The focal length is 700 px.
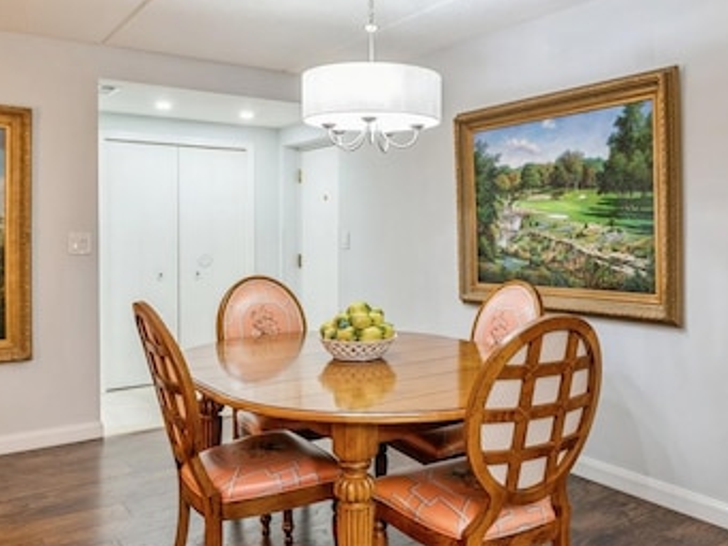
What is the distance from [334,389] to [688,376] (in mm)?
1581

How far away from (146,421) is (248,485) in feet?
8.73

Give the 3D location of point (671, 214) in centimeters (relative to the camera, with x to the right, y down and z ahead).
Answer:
(129, -25, 285)

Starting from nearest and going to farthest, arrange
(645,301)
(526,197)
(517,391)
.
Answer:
(517,391), (645,301), (526,197)

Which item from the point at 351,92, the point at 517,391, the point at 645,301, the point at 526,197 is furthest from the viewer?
the point at 526,197

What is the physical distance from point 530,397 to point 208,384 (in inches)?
40.7

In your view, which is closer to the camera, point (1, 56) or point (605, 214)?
point (605, 214)

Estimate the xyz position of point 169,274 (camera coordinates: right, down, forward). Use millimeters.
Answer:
(-1490, -5, 5605)

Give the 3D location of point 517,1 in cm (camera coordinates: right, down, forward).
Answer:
(73, -130, 321)

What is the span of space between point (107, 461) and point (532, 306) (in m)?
2.39

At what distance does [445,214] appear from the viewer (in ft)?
13.6

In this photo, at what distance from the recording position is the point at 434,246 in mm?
4246

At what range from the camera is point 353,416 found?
1.91m

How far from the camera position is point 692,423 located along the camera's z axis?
113 inches

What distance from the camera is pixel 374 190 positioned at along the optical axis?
187 inches

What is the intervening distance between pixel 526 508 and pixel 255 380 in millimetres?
937

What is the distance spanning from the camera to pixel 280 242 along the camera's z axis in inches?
238

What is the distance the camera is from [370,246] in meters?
4.81

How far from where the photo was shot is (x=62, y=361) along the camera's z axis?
417cm

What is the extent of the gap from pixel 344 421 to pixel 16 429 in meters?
2.85

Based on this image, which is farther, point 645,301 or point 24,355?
point 24,355

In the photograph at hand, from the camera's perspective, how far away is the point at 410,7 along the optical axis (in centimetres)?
335

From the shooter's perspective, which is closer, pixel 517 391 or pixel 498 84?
pixel 517 391
